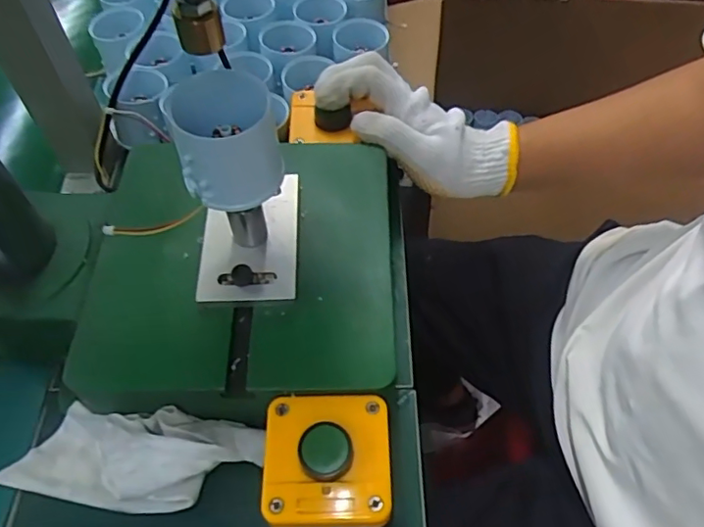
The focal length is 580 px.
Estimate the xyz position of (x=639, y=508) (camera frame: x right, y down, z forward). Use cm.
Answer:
(19.1, 16.3, 38.2)

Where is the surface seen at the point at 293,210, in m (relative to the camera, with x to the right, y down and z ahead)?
(-0.039, -0.036, 0.384)

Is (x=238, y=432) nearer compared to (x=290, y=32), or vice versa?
(x=238, y=432)

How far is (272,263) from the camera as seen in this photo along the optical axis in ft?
1.174

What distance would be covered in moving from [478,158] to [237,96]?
224 millimetres

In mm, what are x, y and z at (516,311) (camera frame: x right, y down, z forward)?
(181, 53, 632)

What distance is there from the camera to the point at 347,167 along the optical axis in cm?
41.4

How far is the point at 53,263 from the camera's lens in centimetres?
36.8

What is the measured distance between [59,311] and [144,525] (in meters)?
0.139

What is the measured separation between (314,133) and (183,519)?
288 millimetres

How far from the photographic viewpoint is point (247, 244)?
1.194ft

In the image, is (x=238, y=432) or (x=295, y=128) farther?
(x=295, y=128)

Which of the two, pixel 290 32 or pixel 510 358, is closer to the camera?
pixel 290 32

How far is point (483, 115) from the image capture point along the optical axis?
146.9 centimetres

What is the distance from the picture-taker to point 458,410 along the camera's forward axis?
3.574ft

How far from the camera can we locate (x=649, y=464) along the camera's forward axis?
14.70 inches

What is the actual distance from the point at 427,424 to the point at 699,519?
82.1cm

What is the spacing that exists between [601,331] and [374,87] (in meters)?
0.270

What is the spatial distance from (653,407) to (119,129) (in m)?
0.466

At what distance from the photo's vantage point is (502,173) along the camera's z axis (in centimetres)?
46.1

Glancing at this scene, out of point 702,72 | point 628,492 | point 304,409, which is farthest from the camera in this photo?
point 702,72

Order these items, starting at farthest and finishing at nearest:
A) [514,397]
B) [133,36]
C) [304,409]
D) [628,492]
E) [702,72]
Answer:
[514,397], [133,36], [702,72], [628,492], [304,409]

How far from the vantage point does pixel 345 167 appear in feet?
1.354
